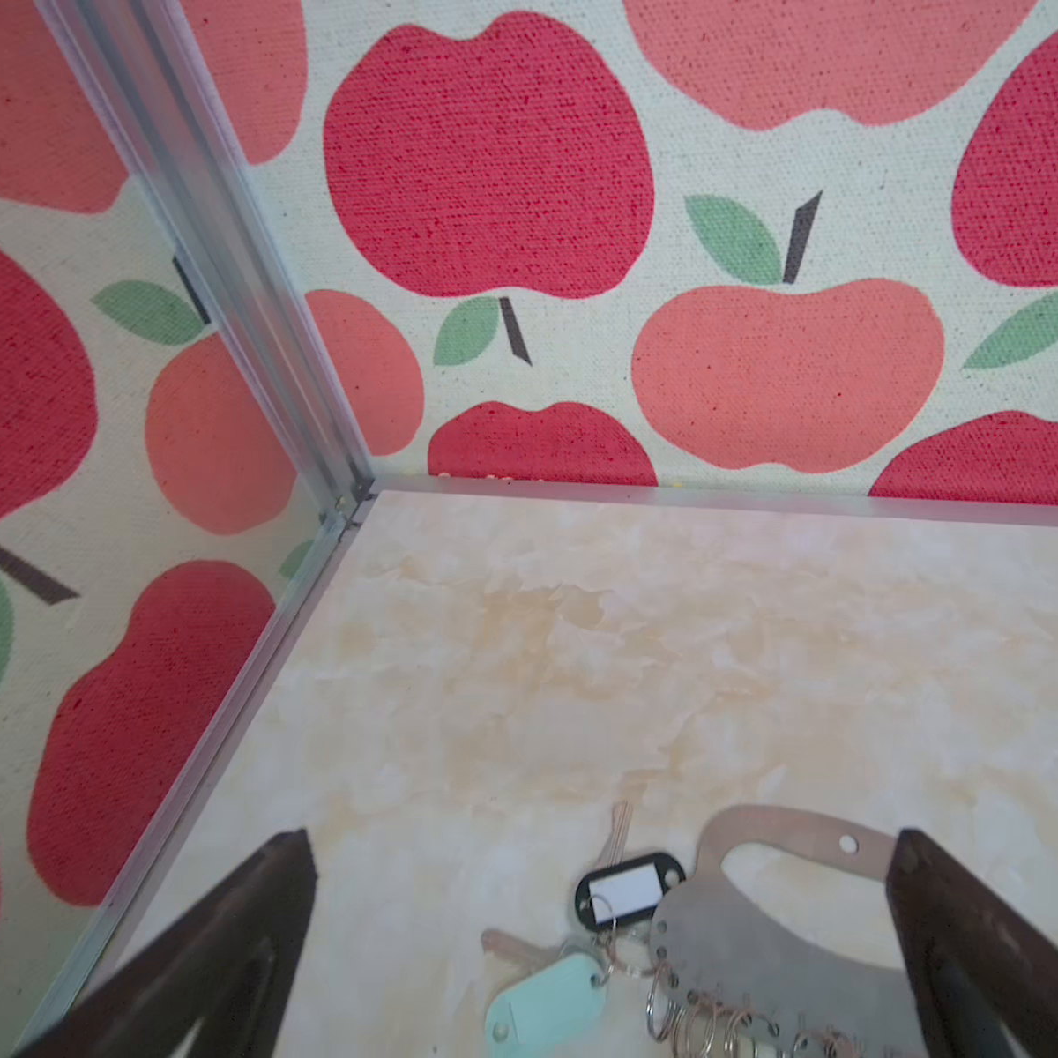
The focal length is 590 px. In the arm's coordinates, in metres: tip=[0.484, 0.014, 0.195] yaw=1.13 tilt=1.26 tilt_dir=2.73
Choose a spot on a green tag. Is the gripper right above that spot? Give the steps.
Green tag: at (549, 1008)
Spot straight below the gripper: (647, 1033)
Gap right in the image ≈ -0.037 m
Gap up in the image ≈ 0.009 m
Image right, in the arm's axes = (cos(yaw), sin(yaw)) = (cos(1.13), sin(1.13)) = (0.427, 0.904)
Image up, in the arm's axes = (-sin(yaw), cos(yaw)) = (-0.904, 0.427)
Move = gap right · image right + gap up · image up = -0.037 · (0.427, 0.904) + 0.009 · (-0.904, 0.427) = (-0.024, -0.030) m
New position = tip + move = (0.484, 0.014) + (-0.024, -0.030) = (0.460, -0.016) m
Distance to move = √((-0.024)² + (-0.030)²) = 0.038 m
Lined up (within 0.02 m)? 0.038 ≥ 0.02, so no
